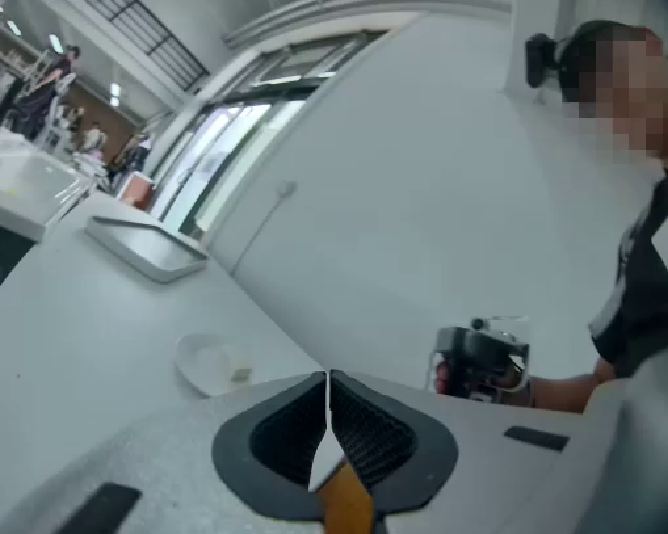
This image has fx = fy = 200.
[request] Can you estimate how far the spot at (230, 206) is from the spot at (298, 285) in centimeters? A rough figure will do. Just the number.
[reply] 69
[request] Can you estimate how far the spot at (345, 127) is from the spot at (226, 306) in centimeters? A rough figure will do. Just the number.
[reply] 112
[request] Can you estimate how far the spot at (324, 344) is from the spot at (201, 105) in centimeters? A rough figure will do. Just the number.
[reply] 499
